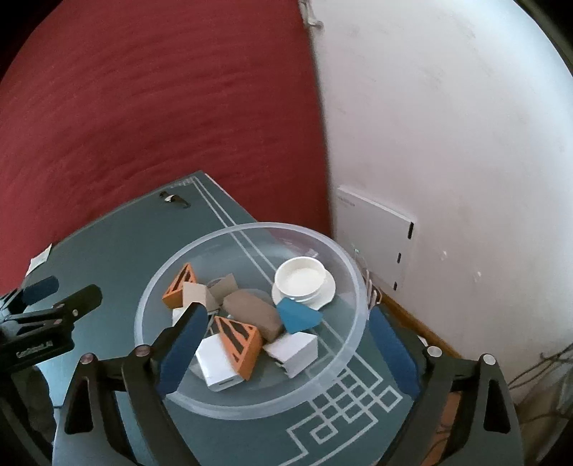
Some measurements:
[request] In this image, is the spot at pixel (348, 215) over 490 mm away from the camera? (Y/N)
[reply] Y
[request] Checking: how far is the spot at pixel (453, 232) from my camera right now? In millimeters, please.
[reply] It's 529 mm away.
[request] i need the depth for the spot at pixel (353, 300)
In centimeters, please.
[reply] That's 18.9 cm.
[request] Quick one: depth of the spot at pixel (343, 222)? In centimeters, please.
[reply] I'd say 100.1 cm.
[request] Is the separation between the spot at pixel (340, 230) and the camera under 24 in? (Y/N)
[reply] N
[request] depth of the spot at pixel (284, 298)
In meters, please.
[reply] It's roughly 0.199 m from the lens.
